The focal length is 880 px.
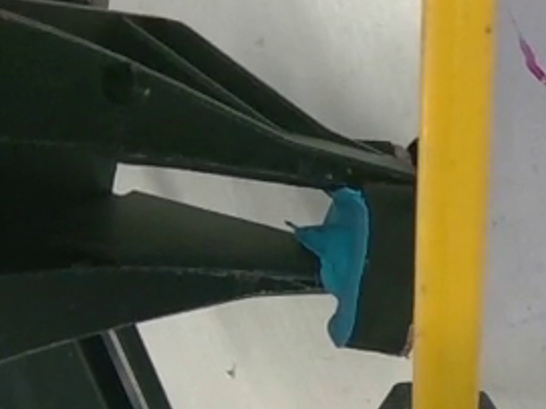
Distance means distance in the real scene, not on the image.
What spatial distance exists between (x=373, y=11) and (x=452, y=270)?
9.00 inches

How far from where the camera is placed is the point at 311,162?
199mm

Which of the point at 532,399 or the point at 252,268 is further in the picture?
the point at 532,399

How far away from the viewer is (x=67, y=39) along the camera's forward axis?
0.548 ft

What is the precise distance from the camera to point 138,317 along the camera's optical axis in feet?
0.645

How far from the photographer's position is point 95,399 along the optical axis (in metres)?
0.390

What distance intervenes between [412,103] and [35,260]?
0.463ft

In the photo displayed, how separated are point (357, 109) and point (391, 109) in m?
0.013

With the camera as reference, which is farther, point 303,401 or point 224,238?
point 303,401

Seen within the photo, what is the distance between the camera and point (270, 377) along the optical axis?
0.334 meters

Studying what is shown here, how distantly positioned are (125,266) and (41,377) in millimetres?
235

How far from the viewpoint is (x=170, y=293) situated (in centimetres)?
19.8

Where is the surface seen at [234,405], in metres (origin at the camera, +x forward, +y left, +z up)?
(0.347, 0.014, -0.079)

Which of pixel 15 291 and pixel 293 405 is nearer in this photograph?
pixel 15 291

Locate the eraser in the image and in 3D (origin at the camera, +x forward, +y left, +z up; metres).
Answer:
[345, 270], at (0.192, -0.016, -0.015)

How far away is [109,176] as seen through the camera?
228 mm

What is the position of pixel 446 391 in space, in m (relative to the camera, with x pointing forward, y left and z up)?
(0.071, -0.014, -0.016)

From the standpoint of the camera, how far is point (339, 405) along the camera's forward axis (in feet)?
1.042
